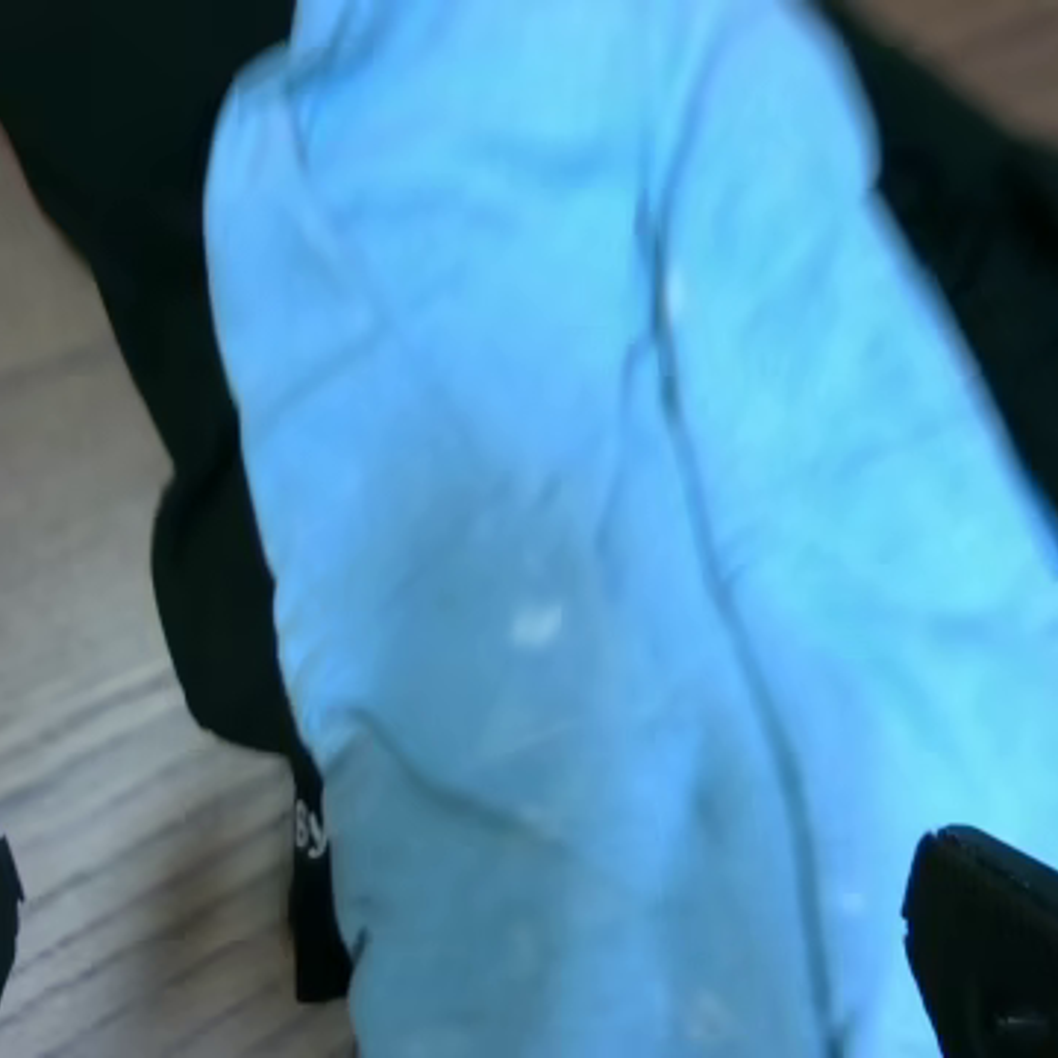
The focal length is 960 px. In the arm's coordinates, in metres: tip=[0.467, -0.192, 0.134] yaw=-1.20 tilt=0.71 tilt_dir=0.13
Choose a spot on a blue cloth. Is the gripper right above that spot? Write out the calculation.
Blue cloth: at (686, 612)
Spot straight below the gripper: (356, 821)
Gap right in the picture ≈ 0.073 m
Gap up in the picture ≈ 0.046 m
Picture right, in the arm's axes = (cos(yaw), sin(yaw)) = (cos(-1.20), sin(-1.20)) = (0.362, -0.932)
Picture up, in the arm's axes = (-sin(yaw), cos(yaw)) = (0.932, 0.362)
Move = gap right × picture right + gap up × picture up = 0.073 × (0.362, -0.932) + 0.046 × (0.932, 0.362) = (0.069, -0.051) m
New position = tip + move = (0.467, -0.192) + (0.069, -0.051) = (0.536, -0.243) m
Length of the move = √(0.069² + (-0.051)²) = 0.086 m
Lined up (within 0.02 m)? 0.086 ≥ 0.02, so no
